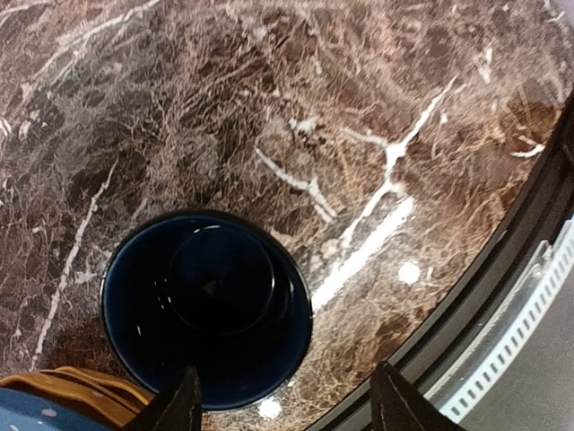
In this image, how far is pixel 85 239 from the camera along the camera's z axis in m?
0.188

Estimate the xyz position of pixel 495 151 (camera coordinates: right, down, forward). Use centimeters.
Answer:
(18.9, -5.7, 21.9)

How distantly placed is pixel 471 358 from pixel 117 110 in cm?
34.9

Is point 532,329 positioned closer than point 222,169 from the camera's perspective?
No

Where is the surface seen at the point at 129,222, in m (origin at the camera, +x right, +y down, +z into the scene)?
(-0.101, 0.004, 0.192)

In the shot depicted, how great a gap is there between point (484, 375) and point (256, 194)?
0.868 feet

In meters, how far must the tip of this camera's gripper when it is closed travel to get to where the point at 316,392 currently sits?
0.138

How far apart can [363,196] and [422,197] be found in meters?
0.048

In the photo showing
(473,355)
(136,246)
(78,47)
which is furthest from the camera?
(473,355)

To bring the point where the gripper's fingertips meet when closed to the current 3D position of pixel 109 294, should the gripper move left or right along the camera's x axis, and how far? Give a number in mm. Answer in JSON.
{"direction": "left", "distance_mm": 72}

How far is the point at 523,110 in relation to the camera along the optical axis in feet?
0.733

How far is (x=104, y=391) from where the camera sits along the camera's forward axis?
6.06 inches

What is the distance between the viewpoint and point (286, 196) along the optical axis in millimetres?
202

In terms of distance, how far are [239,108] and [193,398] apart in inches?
6.85

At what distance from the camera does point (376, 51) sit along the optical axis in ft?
0.683

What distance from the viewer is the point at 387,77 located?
0.685 feet

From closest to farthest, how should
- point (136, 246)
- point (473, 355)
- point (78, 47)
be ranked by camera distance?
point (136, 246)
point (78, 47)
point (473, 355)

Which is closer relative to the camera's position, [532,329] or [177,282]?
[177,282]

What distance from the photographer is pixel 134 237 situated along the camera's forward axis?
0.110m

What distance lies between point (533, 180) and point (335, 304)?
0.226 meters

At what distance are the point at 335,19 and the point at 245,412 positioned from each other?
12.18 inches

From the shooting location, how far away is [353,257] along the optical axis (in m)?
0.206

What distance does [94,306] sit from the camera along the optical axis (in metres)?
0.189

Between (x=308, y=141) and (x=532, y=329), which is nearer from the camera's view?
(x=308, y=141)

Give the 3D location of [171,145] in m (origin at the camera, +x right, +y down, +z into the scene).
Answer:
(-0.072, -0.048, 0.194)

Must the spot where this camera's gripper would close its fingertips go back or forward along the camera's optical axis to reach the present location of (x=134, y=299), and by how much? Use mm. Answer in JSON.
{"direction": "forward", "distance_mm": 43}

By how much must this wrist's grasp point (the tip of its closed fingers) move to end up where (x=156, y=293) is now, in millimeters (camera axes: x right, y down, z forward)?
(-76, -8, 78)
